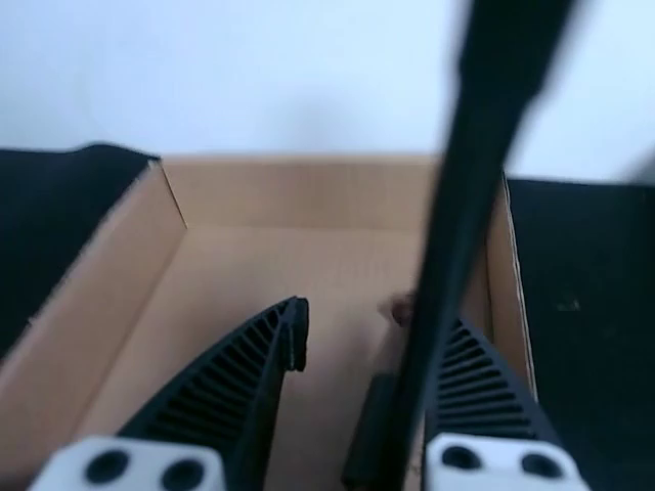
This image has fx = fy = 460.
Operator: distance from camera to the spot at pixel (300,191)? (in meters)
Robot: about 0.209 meters
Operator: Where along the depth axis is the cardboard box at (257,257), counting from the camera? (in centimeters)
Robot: about 22.0 centimeters
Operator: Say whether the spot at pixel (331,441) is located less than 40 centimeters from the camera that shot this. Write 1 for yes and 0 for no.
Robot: 1
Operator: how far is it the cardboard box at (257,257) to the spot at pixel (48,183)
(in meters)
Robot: about 0.157 meters
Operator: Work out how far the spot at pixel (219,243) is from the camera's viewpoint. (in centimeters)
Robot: about 22.8 centimeters
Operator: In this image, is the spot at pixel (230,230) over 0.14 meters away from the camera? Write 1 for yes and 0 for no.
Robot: 1
